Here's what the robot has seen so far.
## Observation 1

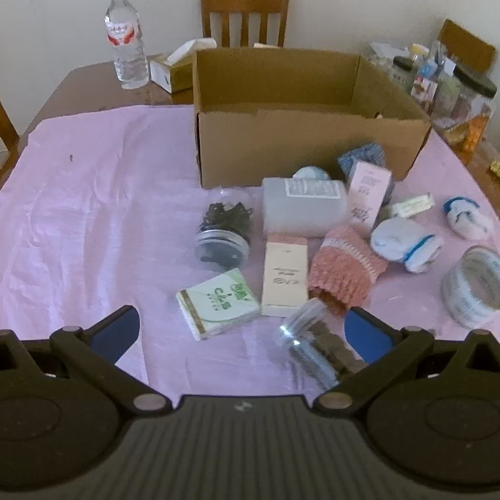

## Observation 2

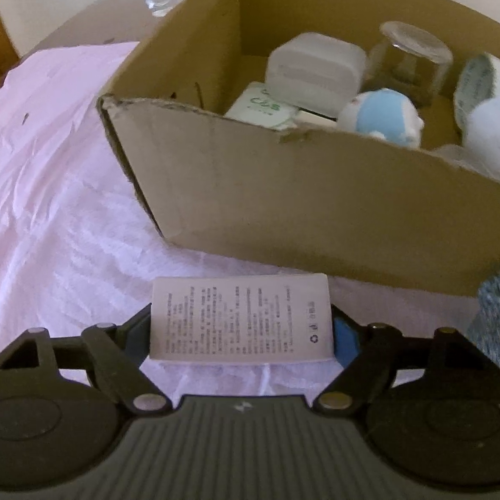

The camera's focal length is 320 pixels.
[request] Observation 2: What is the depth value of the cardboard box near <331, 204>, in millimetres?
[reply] About 97 millimeters
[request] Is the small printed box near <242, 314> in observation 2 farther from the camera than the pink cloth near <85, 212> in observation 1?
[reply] No
